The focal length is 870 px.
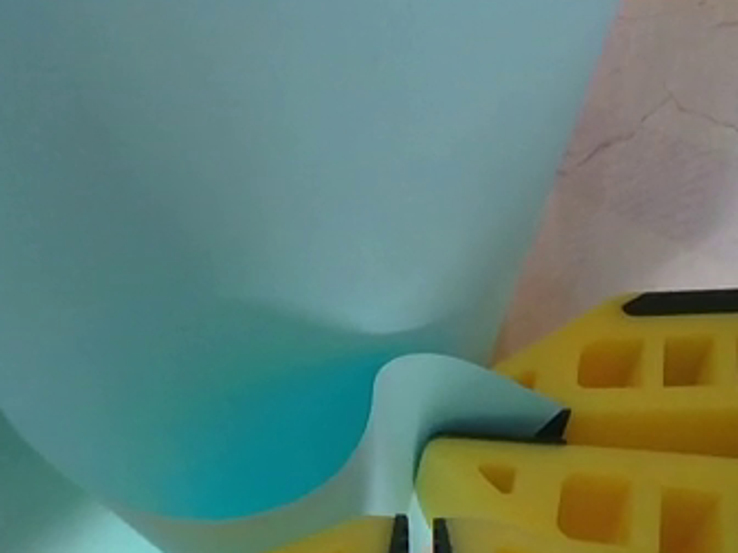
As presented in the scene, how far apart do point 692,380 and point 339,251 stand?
0.07 m

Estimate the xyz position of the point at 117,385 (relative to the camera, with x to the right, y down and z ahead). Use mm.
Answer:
(-25, 11, 89)

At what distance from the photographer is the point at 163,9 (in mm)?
74

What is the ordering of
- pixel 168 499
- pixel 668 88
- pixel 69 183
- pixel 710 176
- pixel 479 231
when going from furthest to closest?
pixel 710 176, pixel 668 88, pixel 479 231, pixel 168 499, pixel 69 183

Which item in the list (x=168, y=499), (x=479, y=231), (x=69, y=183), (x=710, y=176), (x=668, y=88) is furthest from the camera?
(x=710, y=176)

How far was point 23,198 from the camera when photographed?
0.07 metres

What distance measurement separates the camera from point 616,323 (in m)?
0.14

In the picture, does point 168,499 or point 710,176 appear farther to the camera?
point 710,176

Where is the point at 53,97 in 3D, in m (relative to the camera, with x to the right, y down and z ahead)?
(-0.026, -0.015, 0.071)

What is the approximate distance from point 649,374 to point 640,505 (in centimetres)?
2.4

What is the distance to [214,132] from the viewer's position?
3.30 inches

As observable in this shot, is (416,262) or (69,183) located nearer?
(69,183)

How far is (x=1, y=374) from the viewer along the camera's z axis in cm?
7.9

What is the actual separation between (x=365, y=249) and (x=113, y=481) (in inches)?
1.57

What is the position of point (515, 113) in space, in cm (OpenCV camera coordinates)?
(2.1, -2.3, 12.0)

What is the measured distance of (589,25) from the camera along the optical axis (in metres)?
0.12

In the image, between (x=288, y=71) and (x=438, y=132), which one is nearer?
(x=288, y=71)

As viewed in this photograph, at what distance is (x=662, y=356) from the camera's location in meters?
0.13

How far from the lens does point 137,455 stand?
0.10 metres

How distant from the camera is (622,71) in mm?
139

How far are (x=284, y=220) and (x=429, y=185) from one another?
0.081ft
